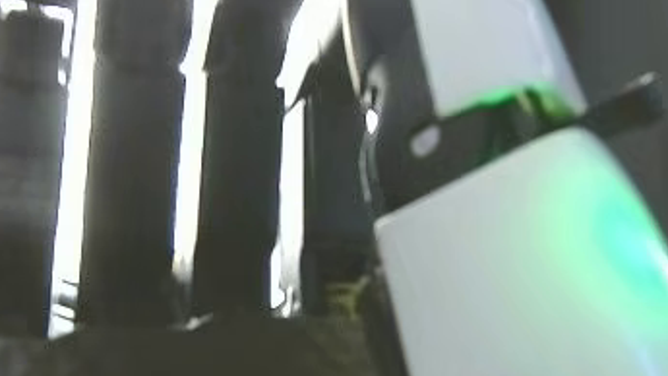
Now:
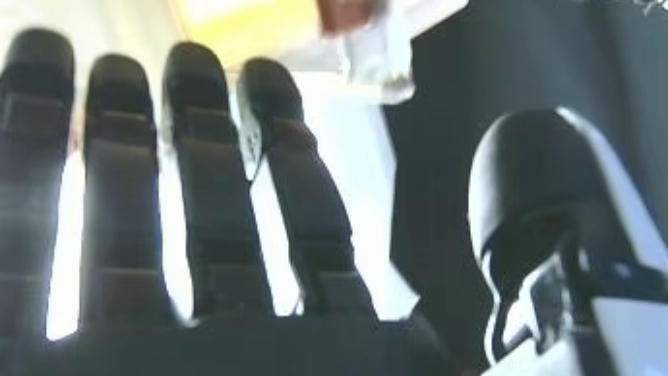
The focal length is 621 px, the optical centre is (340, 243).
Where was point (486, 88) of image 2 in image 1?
out of view
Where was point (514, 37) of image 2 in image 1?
out of view
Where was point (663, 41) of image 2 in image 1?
out of view
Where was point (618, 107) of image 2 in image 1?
out of view
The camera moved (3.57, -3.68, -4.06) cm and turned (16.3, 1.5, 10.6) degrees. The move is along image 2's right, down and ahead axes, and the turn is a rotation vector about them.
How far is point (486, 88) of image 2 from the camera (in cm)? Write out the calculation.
In image 1: out of view, so can't triangulate
Depth ~ 87.0 cm
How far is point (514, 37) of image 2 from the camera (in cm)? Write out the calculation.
In image 1: out of view, so can't triangulate
Depth ~ 82.3 cm
